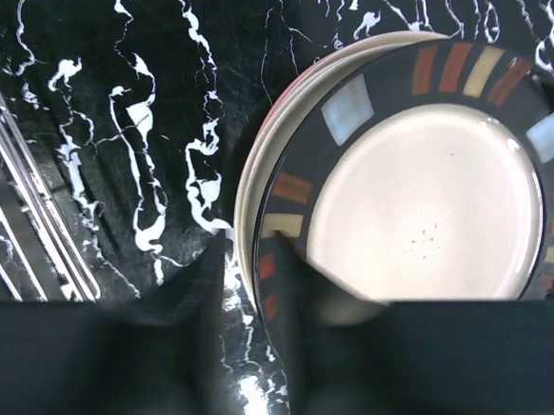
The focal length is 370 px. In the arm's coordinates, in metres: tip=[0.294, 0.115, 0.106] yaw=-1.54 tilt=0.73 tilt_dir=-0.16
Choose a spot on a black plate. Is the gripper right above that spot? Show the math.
Black plate: pixel (425, 72)
Going straight down, the gripper lands at: (233, 212)
Offset right in the image ≈ 0.097 m
Offset up in the image ≈ 0.072 m
Image right, in the arm's axes = (cos(yaw), sin(yaw)) = (cos(-1.54), sin(-1.54)) = (0.031, -1.000)
Image up, in the arm's axes = (-sin(yaw), cos(yaw)) = (1.000, 0.031)
Move = offset right × image right + offset up × image up = 0.097 × (0.031, -1.000) + 0.072 × (1.000, 0.031) = (0.075, -0.095) m
Goal = tip + move = (0.294, 0.115) + (0.075, -0.095) = (0.369, 0.020) m
Length of the move = √(0.075² + (-0.095)²) = 0.121 m
Lined up (within 0.02 m)? 0.121 ≥ 0.02, so no
